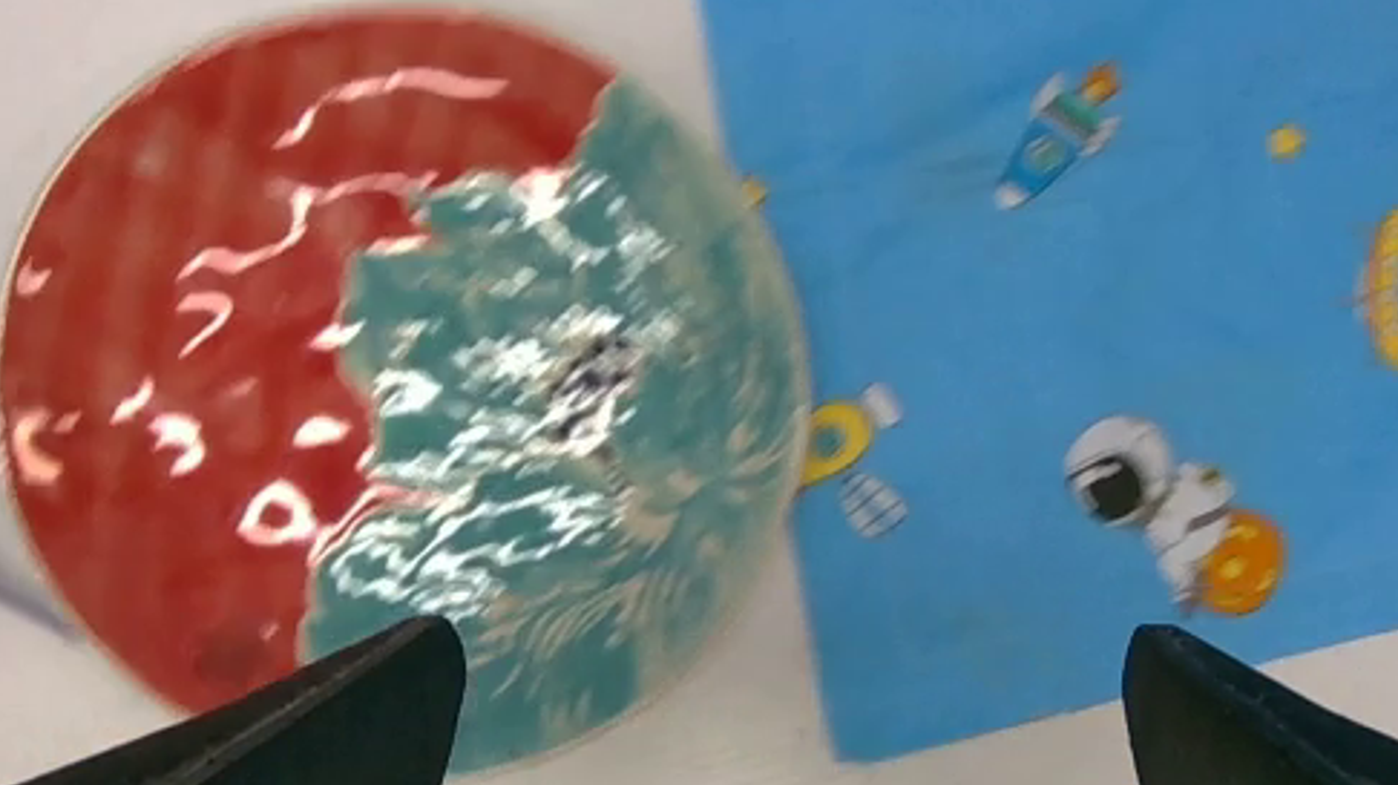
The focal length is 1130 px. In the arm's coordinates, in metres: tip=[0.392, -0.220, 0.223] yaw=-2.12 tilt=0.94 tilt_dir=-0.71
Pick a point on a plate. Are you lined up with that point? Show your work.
Plate: pixel (395, 323)
Where the gripper would land, going straight down: (684, 595)
Error right in the picture ≈ -0.082 m
Error up in the picture ≈ 0.077 m
Picture right, in the arm's axes = (cos(yaw), sin(yaw)) = (cos(-2.12), sin(-2.12)) = (-0.522, -0.853)
Picture up, in the arm's axes = (-sin(yaw), cos(yaw)) = (0.853, -0.522)
Move = error right × picture right + error up × picture up = -0.082 × (-0.522, -0.853) + 0.077 × (0.853, -0.522) = (0.108, 0.030) m
New position = tip + move = (0.392, -0.220) + (0.108, 0.030) = (0.500, -0.190) m
Length of the move = √(0.108² + 0.030²) = 0.112 m
Lined up (within 0.02 m)? 0.112 ≥ 0.02, so no
